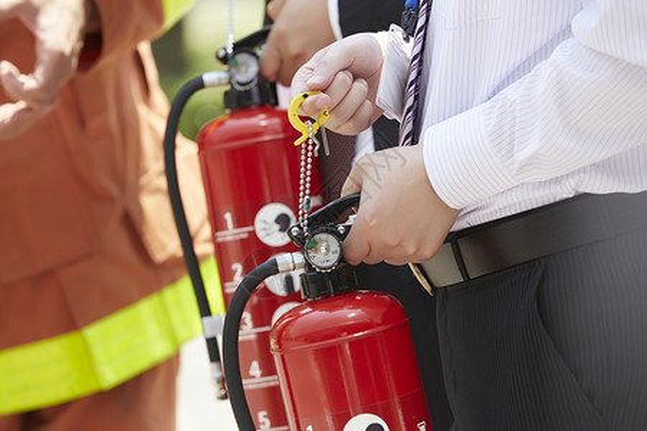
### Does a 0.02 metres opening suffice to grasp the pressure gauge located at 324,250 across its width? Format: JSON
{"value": false}

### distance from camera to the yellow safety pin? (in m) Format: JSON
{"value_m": 1.42}

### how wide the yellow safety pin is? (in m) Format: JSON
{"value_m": 0.04}

